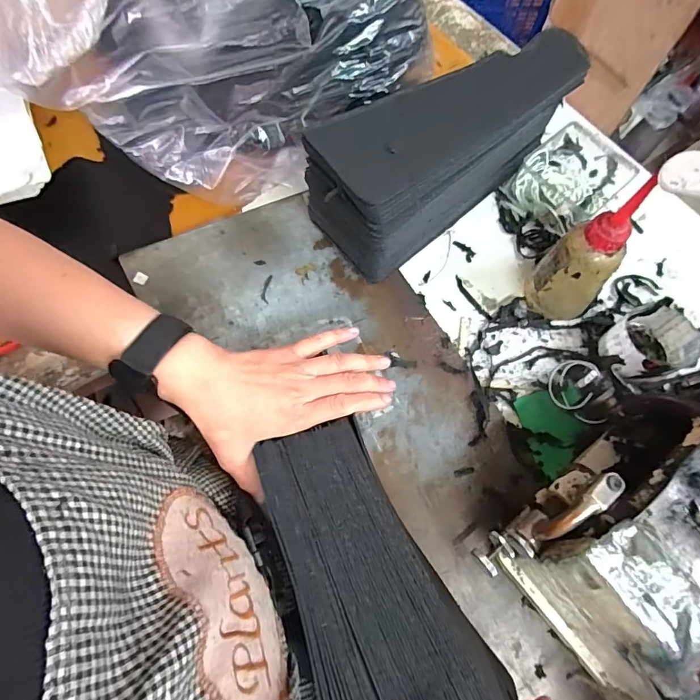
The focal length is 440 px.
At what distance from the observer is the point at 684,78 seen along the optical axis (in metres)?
1.356

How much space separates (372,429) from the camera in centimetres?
41.8

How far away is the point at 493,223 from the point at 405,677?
445 millimetres

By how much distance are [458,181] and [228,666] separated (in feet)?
1.345

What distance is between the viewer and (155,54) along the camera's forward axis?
1.472ft

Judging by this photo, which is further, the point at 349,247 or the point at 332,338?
the point at 349,247

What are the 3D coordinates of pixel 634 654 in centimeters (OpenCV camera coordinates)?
(18.0, 19.3, 27.8)

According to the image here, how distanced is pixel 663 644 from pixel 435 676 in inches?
5.40

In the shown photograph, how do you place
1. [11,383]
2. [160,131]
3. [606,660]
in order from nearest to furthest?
1. [11,383]
2. [606,660]
3. [160,131]

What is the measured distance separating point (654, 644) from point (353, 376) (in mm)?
257

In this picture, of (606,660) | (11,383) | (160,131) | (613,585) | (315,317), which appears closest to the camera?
(11,383)

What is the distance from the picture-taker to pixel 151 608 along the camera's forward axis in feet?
0.626

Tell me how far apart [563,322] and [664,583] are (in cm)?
26.7

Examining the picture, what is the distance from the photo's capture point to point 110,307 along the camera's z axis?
30.2 cm

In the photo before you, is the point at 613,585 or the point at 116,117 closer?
the point at 613,585

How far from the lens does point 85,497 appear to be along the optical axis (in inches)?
7.02

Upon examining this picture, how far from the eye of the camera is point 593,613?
0.296 metres

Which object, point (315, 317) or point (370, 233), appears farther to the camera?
point (315, 317)

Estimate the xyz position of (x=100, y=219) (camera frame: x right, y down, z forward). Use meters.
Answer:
(-0.358, -0.186, 0.629)

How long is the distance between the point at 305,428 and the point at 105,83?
1.520 feet

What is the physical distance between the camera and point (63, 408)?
0.231 metres

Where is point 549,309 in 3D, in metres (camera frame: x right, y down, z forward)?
(0.207, -0.042, 0.454)

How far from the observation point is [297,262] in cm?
47.4
